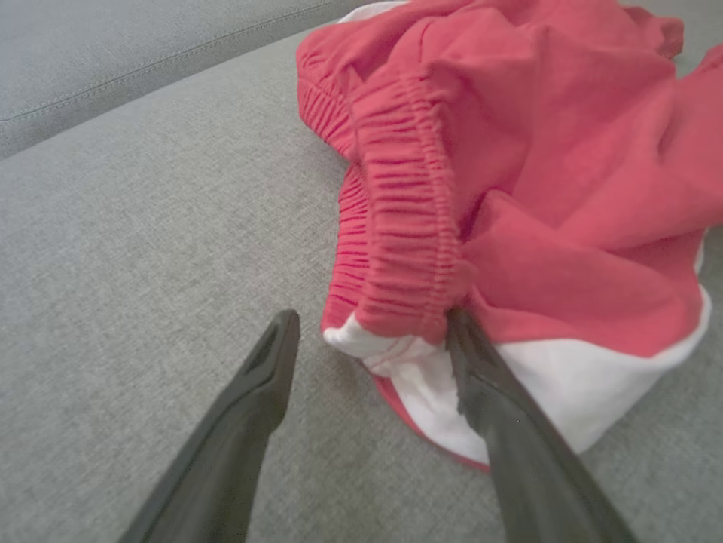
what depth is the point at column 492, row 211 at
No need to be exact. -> approximately 0.11 m
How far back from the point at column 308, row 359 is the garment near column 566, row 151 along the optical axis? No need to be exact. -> approximately 0.03 m
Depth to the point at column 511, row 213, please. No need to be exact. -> approximately 0.10 m
